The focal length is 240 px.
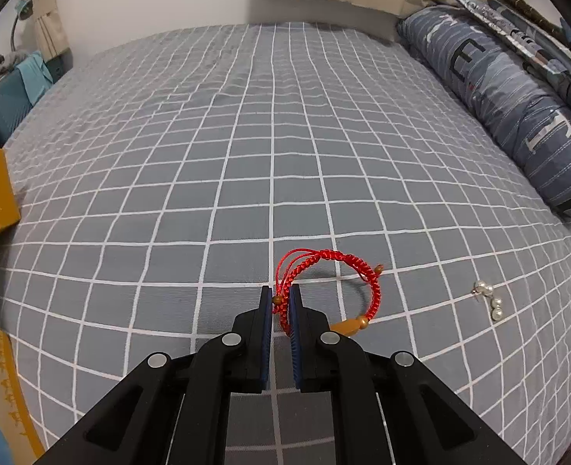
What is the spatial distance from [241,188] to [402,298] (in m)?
0.169

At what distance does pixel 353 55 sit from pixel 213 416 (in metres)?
0.781

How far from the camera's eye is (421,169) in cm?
26.8

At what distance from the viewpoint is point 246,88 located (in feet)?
1.218

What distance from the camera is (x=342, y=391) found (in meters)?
0.051

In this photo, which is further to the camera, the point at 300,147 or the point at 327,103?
the point at 327,103

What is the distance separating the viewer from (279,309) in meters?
0.118

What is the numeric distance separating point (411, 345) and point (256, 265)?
0.129 meters

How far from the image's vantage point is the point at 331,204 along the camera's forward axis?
8.41 inches

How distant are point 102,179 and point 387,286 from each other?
0.319 meters

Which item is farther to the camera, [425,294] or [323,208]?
[323,208]

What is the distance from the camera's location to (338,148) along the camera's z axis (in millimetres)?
273

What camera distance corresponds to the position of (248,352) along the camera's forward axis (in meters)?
0.072

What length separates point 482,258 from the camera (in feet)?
0.609

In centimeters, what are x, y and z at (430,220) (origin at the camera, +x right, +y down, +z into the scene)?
(14.8, -1.3, 21.2)

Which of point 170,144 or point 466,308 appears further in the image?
point 170,144

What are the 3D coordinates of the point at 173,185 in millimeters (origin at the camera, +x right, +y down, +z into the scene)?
(-111, -48, 217)
